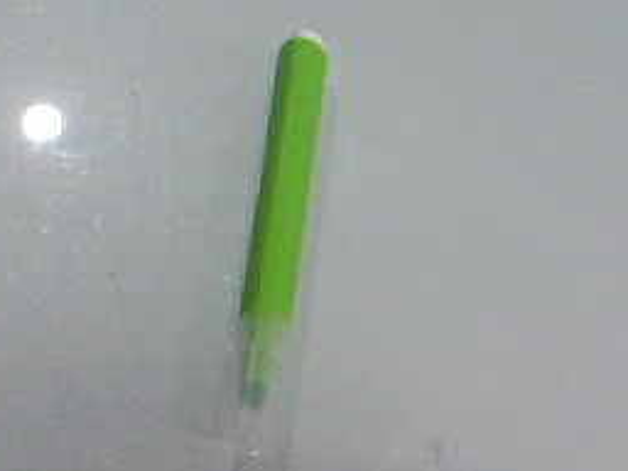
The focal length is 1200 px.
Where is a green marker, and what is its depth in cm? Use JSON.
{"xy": [275, 271], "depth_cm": 35.0}
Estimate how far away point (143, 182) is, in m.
0.373
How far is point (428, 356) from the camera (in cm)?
35.4
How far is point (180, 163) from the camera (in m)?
0.376
